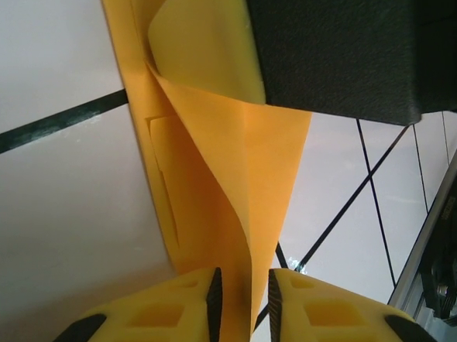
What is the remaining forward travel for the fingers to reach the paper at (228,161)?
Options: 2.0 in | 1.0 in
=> 1.0 in
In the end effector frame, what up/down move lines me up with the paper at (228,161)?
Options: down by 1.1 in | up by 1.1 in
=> up by 1.1 in
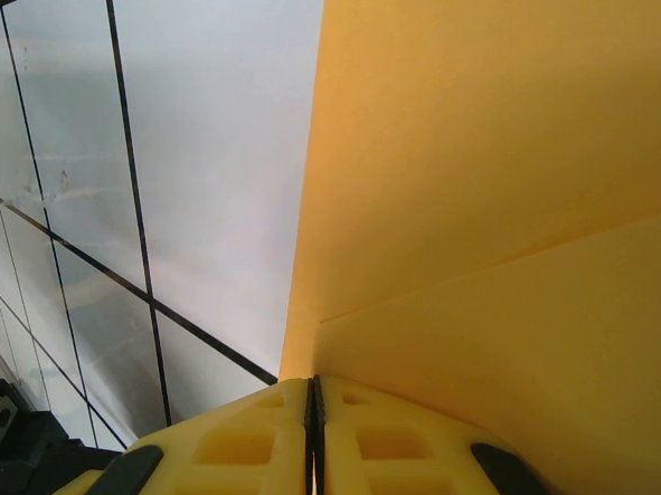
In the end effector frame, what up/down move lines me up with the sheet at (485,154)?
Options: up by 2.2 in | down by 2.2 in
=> up by 2.2 in
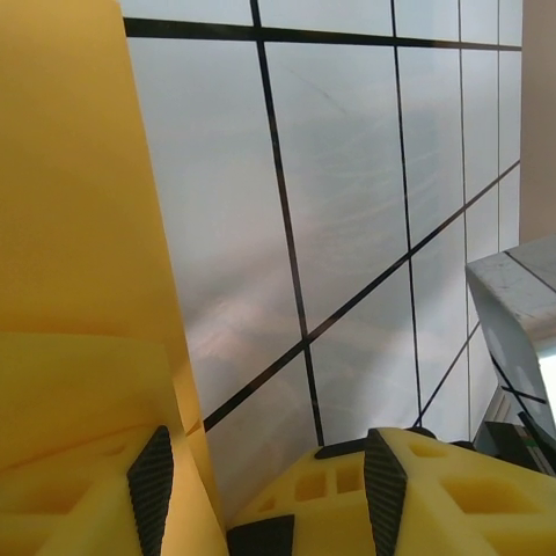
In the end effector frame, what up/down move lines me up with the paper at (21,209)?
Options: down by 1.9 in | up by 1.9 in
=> up by 1.9 in
